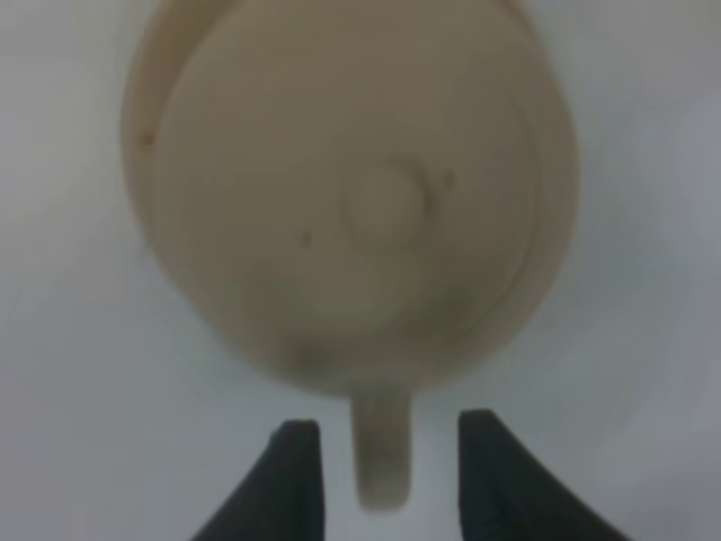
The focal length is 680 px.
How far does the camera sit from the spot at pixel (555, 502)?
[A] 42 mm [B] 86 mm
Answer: B
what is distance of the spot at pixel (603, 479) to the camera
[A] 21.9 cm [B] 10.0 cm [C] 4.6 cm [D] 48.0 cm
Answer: A
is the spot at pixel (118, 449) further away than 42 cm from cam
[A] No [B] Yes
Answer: A
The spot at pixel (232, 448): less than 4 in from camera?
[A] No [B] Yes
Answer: A
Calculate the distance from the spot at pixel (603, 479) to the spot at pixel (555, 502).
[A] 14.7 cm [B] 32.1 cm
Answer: A
